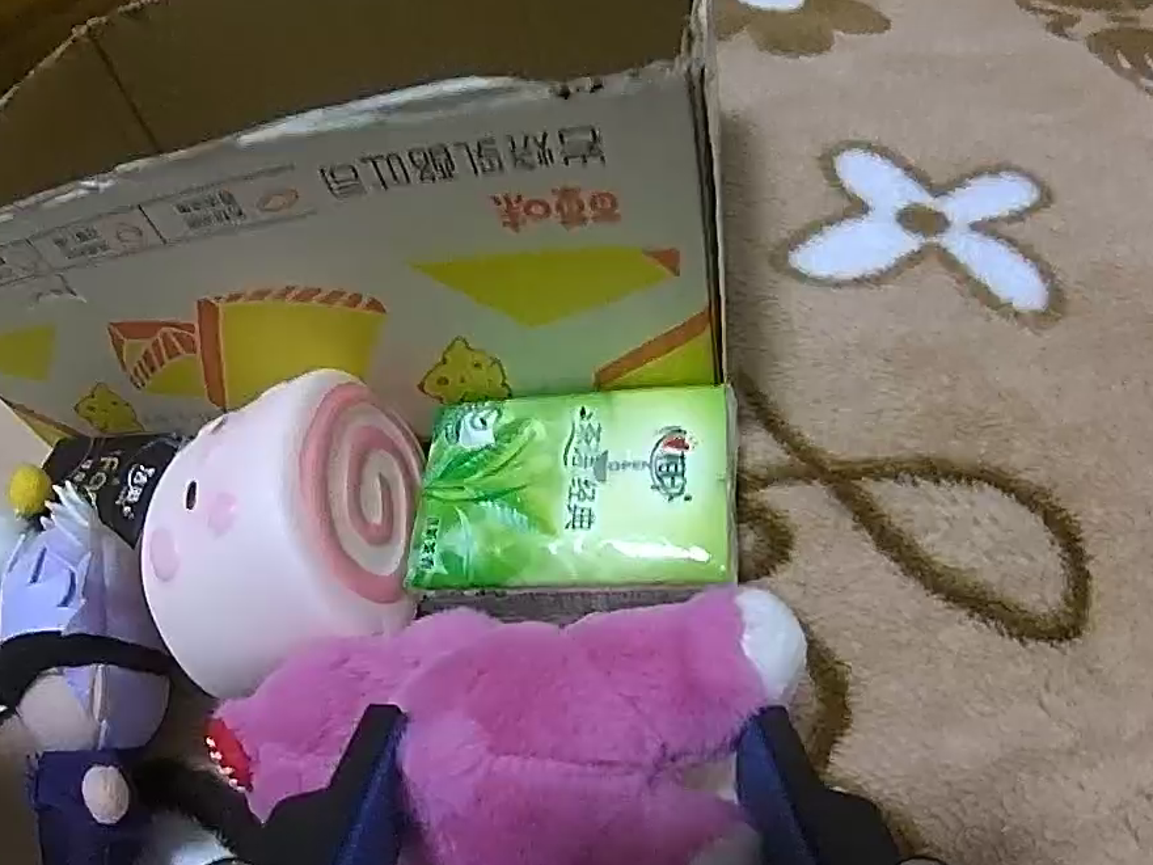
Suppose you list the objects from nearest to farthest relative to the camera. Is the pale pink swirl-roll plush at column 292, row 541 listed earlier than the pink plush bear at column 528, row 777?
No
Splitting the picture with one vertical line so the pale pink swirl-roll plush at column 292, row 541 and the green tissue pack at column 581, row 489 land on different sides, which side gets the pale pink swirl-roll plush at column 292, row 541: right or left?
Left
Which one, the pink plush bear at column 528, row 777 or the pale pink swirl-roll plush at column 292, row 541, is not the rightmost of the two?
The pale pink swirl-roll plush
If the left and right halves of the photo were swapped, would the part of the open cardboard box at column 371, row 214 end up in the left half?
No
